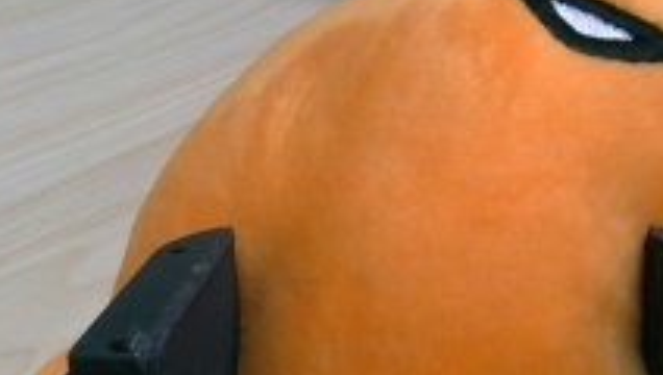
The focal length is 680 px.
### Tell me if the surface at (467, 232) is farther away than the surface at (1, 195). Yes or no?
no

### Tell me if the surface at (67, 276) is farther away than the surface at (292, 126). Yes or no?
yes

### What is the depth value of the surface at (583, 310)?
about 3.2 inches

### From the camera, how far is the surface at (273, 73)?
about 4.0 inches

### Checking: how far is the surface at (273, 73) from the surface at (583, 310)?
about 2.1 inches

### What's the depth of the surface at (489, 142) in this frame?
about 3.3 inches

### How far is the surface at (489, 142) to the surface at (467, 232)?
about 0.5 inches

